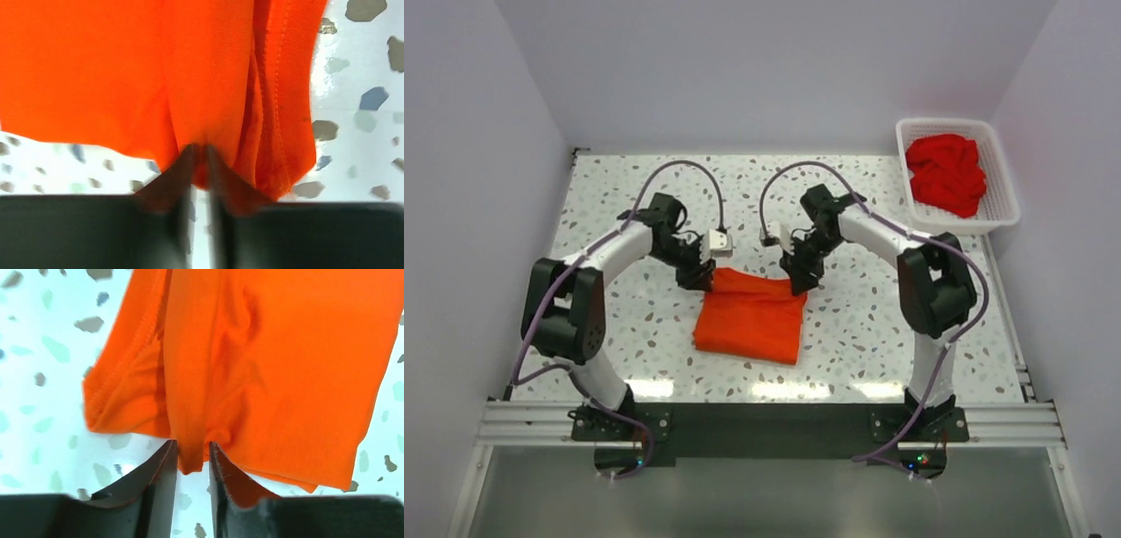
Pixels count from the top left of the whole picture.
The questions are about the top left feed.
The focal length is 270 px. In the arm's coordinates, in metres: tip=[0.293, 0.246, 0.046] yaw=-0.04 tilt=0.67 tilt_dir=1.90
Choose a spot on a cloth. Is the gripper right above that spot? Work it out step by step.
Cloth: pixel (114, 52)
Going straight down, the gripper lands at: (199, 151)
Error right in the picture ≈ -0.064 m
Error up in the picture ≈ 0.051 m
Picture right, in the arm's axes = (cos(yaw), sin(yaw)) = (cos(-0.04), sin(-0.04)) = (0.999, -0.040)
Picture up, in the arm's axes = (-sin(yaw), cos(yaw)) = (0.040, 0.999)
Move = error right * picture right + error up * picture up = -0.064 * (0.999, -0.040) + 0.051 * (0.040, 0.999) = (-0.062, 0.054) m
New position = tip + move = (0.293, 0.246) + (-0.062, 0.054) = (0.231, 0.300) m
Distance to move = sqrt((-0.062)^2 + 0.054^2) = 0.082 m
Lined up (within 0.02 m)? 0.082 >= 0.02, so no
